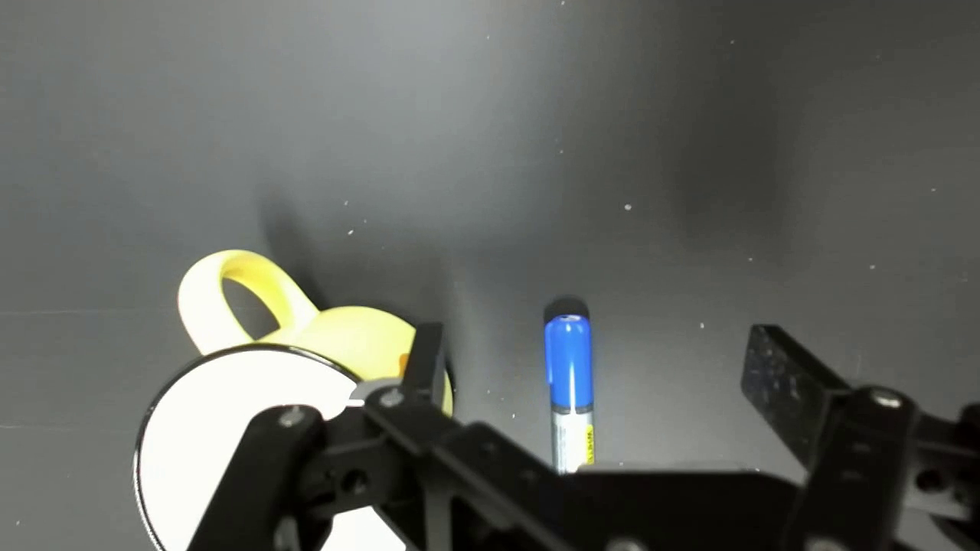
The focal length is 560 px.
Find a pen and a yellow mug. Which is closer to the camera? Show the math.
Pen: at (566, 312), depth ≈ 24.7 cm
Yellow mug: at (358, 335), depth ≈ 21.4 cm
Compare the depths: 21.4 < 24.7
Answer: yellow mug
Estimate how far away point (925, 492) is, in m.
0.114
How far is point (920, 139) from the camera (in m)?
0.222
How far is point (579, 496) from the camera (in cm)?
7.8
